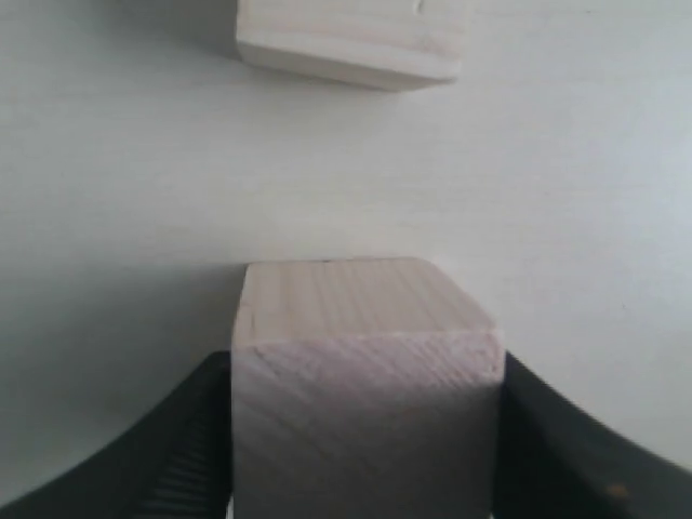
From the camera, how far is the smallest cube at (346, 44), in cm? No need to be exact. 9 cm
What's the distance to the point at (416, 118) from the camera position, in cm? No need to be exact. 14 cm
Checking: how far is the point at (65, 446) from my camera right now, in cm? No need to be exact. 14 cm
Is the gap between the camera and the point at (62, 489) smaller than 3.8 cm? no
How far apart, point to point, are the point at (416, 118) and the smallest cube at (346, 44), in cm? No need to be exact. 5 cm
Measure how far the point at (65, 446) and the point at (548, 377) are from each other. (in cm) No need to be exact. 14 cm
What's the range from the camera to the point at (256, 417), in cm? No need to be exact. 9 cm
